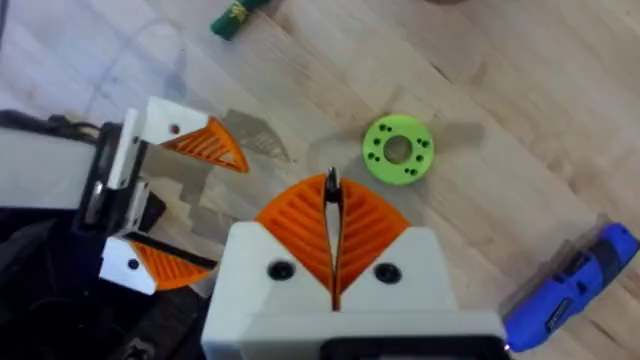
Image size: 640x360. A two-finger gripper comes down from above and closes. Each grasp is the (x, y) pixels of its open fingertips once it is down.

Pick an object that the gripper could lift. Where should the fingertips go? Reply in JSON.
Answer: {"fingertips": [[392, 148], [423, 182]]}

